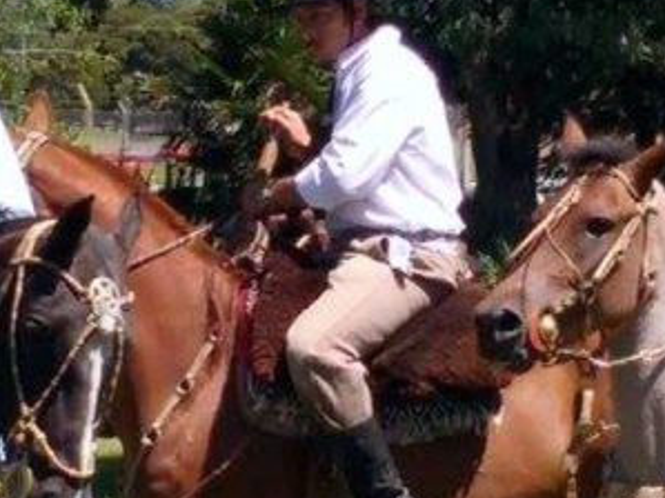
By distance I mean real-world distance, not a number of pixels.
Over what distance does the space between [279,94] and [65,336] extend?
36.4 ft

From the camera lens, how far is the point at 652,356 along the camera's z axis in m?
8.57

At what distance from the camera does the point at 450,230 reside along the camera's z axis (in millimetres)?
9938

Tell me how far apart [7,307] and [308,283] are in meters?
2.70

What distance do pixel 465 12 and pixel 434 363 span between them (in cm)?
1414

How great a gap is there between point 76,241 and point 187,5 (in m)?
59.8

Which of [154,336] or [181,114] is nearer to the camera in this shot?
[154,336]

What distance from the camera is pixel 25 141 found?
9.96 metres

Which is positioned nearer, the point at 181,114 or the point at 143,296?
the point at 143,296

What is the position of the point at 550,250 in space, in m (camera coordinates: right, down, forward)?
(0.57, 0.00, 8.37)

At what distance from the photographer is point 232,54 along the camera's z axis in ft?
82.4

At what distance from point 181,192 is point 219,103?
947mm

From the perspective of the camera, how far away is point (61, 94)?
40128mm

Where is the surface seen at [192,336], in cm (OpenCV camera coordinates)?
(-42, 26, 964)

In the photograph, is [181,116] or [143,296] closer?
[143,296]

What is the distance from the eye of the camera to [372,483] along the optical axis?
370 inches

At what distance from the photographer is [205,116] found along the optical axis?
2545 centimetres

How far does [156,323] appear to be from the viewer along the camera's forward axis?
9589 mm

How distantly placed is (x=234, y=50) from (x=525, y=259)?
16767 mm

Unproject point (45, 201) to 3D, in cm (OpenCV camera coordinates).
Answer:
(-87, -14, 973)

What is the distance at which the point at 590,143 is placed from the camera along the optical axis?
8.63 meters
